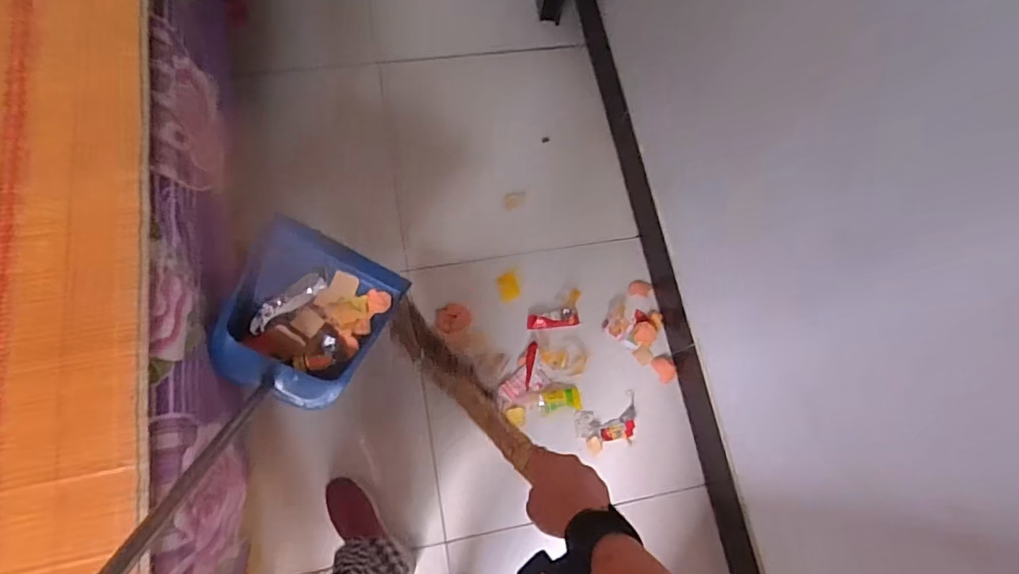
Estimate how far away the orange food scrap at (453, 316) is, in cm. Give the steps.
Edge pixels: (434, 319), (472, 319)
Real span ≈ 9.1 cm
Span in the image = 472 - 434 = 38 px
Focal length ≈ 530 px
Distance from the camera = focal length · real span / span in the image = 530 · 9.1 / 38 = 126.9 cm
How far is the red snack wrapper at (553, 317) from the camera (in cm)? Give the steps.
Edge pixels: (526, 323), (579, 316)
Real span ≈ 12.8 cm
Span in the image = √((579 - 526)² + (323 - 316)²) = 53 px
Distance from the camera = focal length · real span / span in the image = 530 · 12.8 / 53 = 128.0 cm
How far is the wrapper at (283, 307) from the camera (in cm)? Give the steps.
Edge pixels: (248, 328), (324, 278)
Real span ≈ 15.3 cm
Span in the image = √((324 - 248)² + (328 - 278)²) = 91 px
Distance from the camera = focal length · real span / span in the image = 530 · 15.3 / 91 = 89.1 cm
